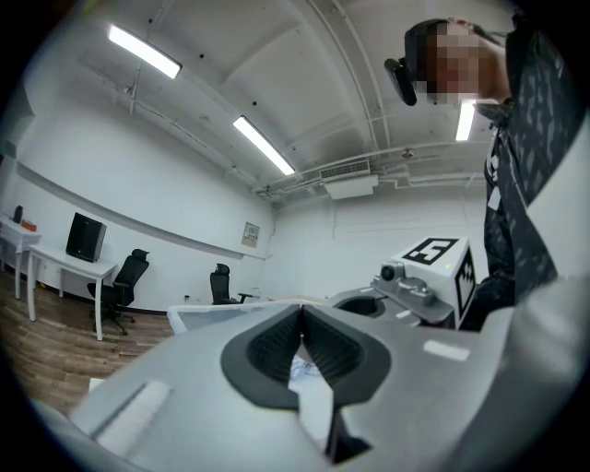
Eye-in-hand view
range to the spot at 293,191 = 322 cm.
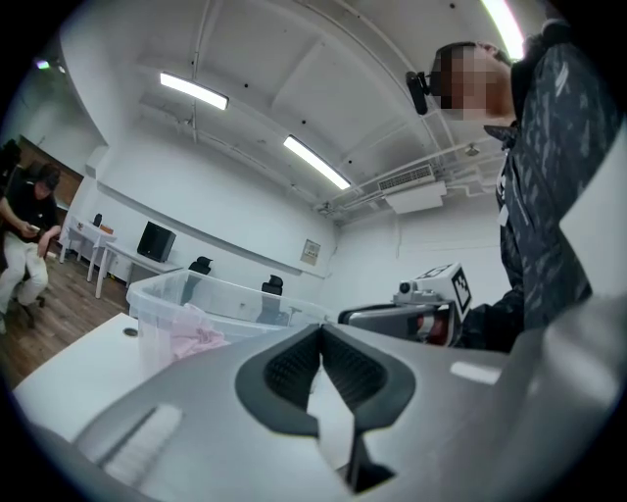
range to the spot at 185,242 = 214 cm.
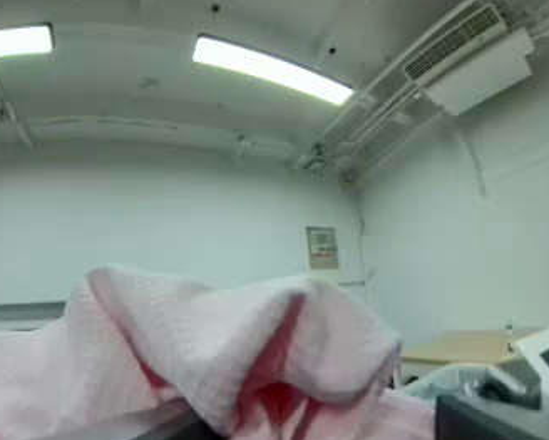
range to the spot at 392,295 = 272 cm.
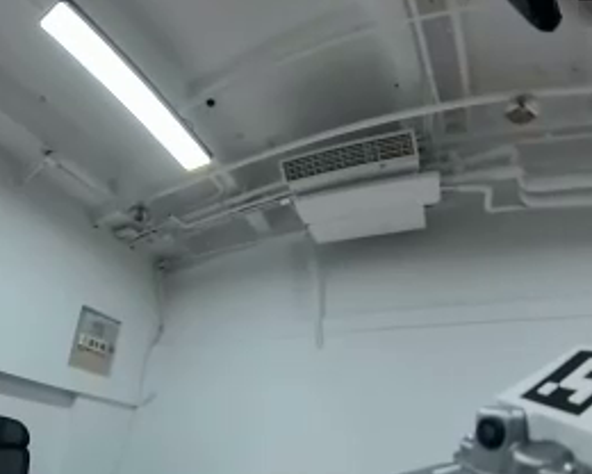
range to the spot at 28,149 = 229 cm.
